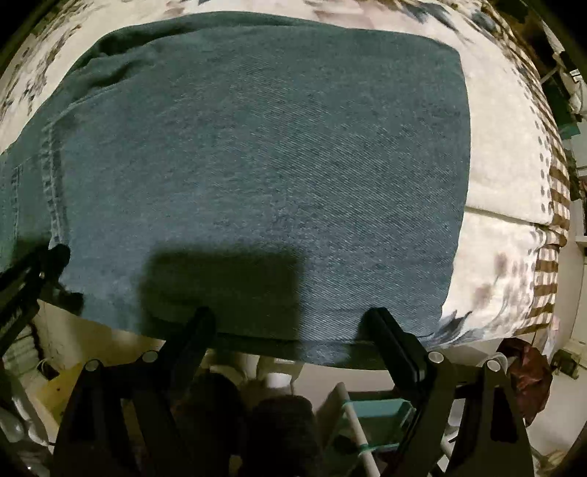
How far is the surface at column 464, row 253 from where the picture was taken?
approximately 17 centimeters
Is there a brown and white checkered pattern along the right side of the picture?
Yes, a brown and white checkered pattern runs along the edge of the cloth there.
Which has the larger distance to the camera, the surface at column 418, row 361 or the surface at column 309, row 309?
the surface at column 309, row 309
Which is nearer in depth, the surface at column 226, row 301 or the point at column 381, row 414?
the surface at column 226, row 301
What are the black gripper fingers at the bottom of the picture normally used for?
They are used for grasping and holding objects.
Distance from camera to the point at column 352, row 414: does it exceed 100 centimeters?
nope
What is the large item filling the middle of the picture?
A piece of blue-grey fabric
